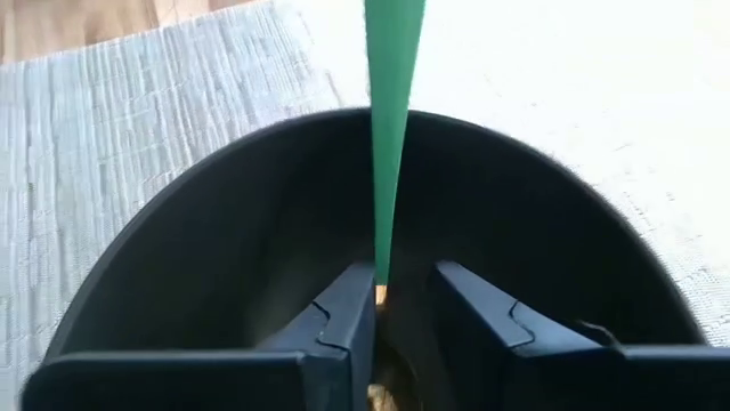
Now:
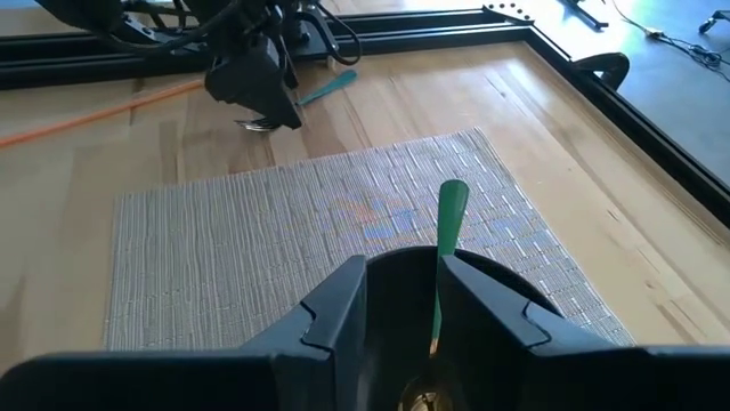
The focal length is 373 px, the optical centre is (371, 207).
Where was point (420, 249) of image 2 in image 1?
[336, 116]
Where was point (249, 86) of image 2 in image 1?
out of view
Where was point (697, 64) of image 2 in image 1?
out of view
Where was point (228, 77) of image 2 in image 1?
out of view
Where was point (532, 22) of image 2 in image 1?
out of view
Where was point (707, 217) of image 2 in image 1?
out of view
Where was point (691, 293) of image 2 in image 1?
out of view
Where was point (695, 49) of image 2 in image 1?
out of view
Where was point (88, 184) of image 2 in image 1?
out of view
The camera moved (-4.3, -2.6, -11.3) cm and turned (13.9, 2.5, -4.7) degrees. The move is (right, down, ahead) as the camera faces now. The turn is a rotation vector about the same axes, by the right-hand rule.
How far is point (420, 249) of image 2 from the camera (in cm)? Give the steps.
Same point in image 1: (336, 116)
Lens distortion: small
Corrected for the turn = (336, 116) rotated by (-13.9, -2.5, 4.7) degrees = (324, 205)
Parallax in x = 324 - 420 = -96 px
Pixels from centre = 324 - 371 = -47 px
Depth = (focal length * move right - pixels from centre * move ahead) / parallax = (373 * (-4.3) - (-47) * (-11.3)) / (-96) = (-1603.9 - 531.1) / (-96) = -2135 / (-96) = 22.2 cm
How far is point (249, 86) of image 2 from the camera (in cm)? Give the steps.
Same point in image 1: out of view, so can't triangulate
Depth ~ 28.3 cm
